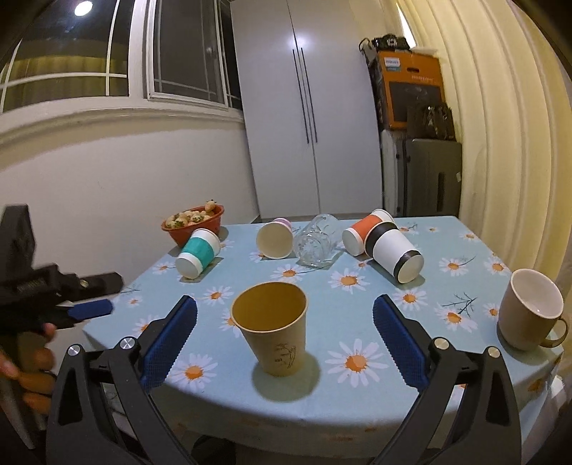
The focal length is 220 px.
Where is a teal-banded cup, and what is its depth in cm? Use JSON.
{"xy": [199, 250], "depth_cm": 41.2}
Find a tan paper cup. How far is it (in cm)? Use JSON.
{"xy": [269, 312], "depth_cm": 22.2}
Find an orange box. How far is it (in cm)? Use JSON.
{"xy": [412, 76], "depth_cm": 90.7}
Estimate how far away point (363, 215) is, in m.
1.683
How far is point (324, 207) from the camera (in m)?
1.734
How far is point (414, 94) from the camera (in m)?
0.963
